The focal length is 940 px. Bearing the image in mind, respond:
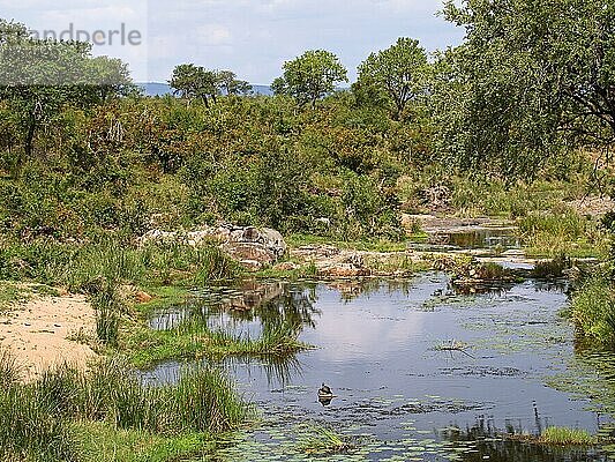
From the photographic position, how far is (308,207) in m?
29.2

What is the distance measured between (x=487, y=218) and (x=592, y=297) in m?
21.7

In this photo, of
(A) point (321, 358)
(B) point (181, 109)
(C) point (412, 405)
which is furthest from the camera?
(B) point (181, 109)

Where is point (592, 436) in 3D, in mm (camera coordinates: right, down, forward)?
(3056, 2196, 10087)

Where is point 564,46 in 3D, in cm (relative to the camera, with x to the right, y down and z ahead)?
(404, -289, 1476)

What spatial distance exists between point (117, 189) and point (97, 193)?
1363 millimetres

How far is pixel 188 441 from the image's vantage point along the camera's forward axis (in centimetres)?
978

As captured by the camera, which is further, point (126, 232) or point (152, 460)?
point (126, 232)

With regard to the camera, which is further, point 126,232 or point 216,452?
point 126,232

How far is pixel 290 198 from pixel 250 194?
4.25 ft

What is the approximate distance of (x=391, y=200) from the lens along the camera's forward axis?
31576mm

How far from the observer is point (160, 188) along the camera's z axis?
30970 mm

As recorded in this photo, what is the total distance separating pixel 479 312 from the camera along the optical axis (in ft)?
59.0

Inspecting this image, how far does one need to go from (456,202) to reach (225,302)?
22145mm

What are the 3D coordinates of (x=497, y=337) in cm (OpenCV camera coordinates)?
(315, 177, 1559)

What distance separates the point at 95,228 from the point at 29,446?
53.8ft

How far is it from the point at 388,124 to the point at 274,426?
40106mm

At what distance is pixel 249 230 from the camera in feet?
80.0

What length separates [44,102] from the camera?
113ft

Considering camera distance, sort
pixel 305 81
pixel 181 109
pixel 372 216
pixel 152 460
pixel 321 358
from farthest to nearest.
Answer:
pixel 305 81 → pixel 181 109 → pixel 372 216 → pixel 321 358 → pixel 152 460

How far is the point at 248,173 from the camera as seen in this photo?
2951cm

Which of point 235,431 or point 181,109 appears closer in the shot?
point 235,431

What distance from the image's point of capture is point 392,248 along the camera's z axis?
27.0 metres
